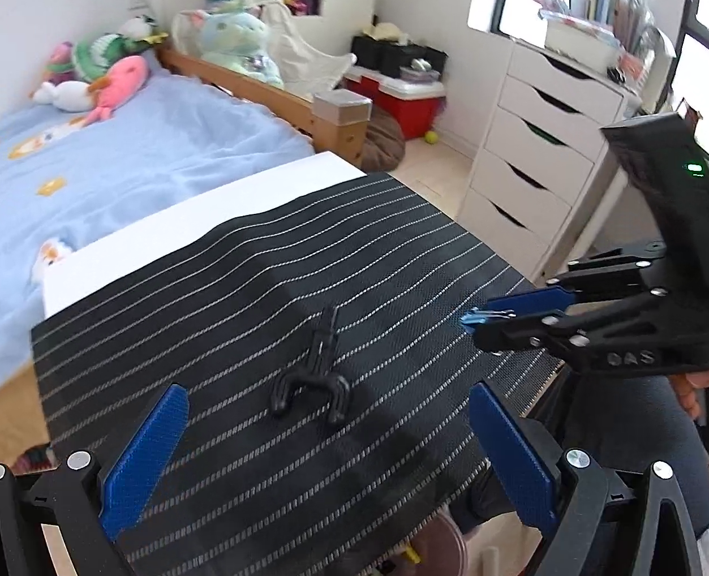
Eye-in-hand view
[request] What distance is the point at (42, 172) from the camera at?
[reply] Roughly 19.8 inches
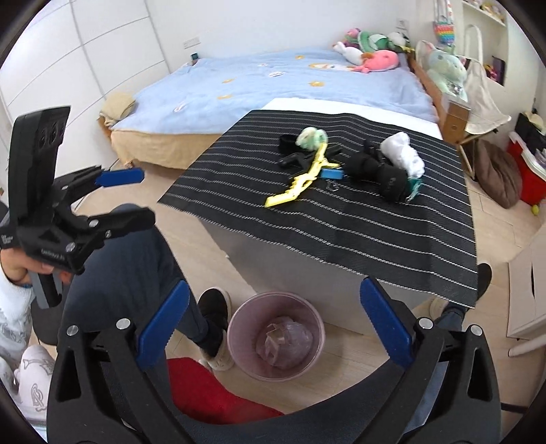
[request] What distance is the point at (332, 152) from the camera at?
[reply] Roughly 10.0 inches
